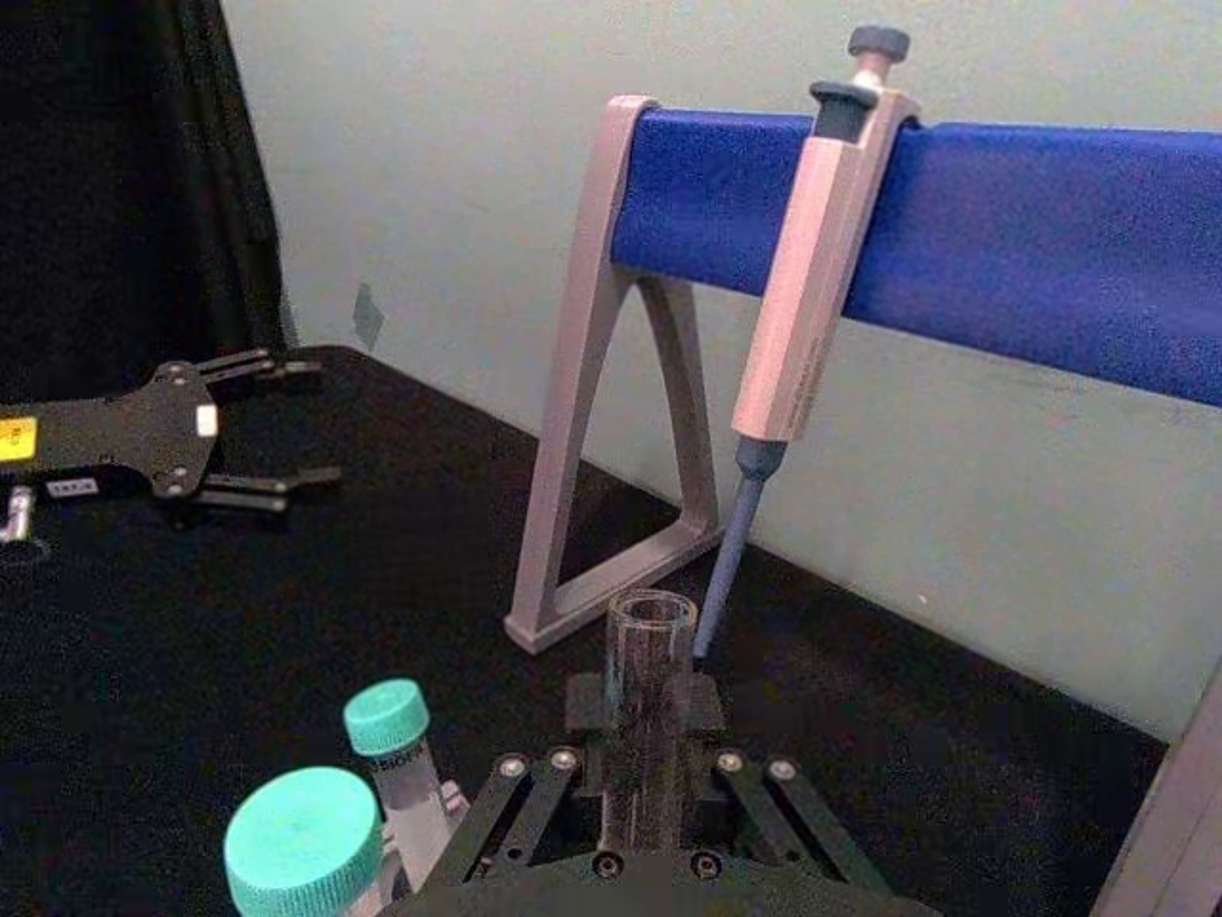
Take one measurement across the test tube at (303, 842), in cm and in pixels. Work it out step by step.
Real size ≈ 3.4 cm
Endpoints: (224, 842), (380, 842)
Apparent size = 380 - 224 = 156 px
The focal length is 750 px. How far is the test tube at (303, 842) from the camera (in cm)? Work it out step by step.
Depth = focal length × real size / apparent size = 750 × 3.4 / 156 = 16.3 cm
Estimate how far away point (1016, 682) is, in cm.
38.4
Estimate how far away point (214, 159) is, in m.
0.844
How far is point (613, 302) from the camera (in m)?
0.357
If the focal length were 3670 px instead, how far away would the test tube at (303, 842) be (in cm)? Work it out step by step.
Depth = focal length × real size / apparent size = 3670 × 3.4 / 156 = 80.0 cm
